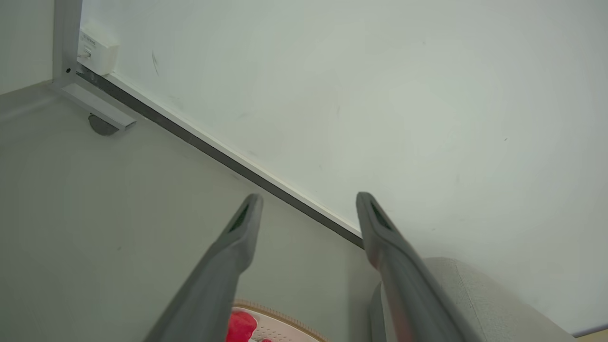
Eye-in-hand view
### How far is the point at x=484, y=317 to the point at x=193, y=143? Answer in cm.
88.5

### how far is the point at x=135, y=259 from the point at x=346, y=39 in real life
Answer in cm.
66.3

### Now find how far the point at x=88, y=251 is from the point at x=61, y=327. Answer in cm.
13.3

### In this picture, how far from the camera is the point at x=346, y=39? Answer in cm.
52.8

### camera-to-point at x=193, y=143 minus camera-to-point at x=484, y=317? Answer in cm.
27.2

